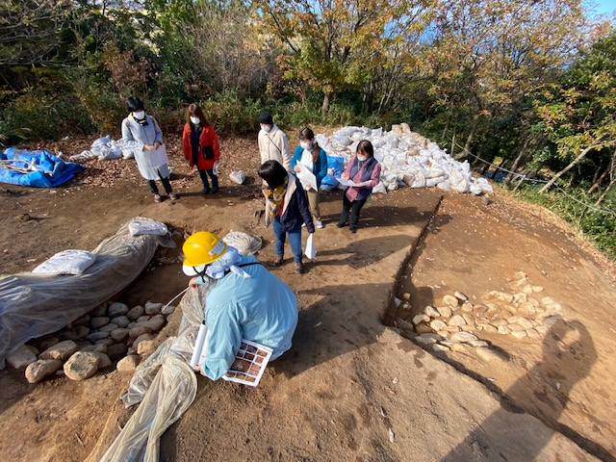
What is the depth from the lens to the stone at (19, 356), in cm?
258.6
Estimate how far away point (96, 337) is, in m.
3.12
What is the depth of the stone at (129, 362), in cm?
255.5
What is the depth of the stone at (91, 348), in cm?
288.5
